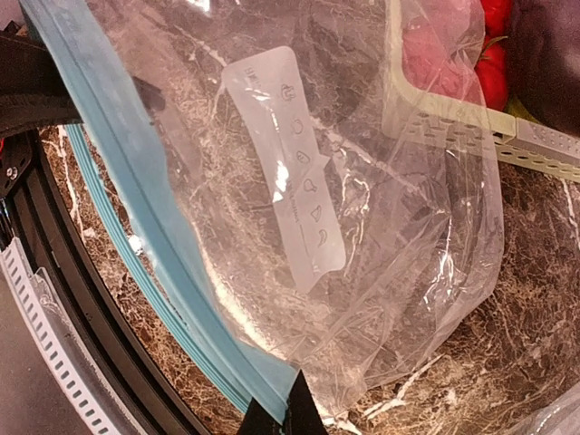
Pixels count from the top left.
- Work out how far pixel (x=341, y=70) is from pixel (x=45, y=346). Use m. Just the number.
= 0.366
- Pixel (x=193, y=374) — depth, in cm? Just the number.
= 20.8
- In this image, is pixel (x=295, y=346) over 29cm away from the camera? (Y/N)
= N
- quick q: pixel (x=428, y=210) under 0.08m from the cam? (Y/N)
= N
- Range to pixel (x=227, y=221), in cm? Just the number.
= 21.3
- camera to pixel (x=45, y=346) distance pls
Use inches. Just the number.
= 9.0
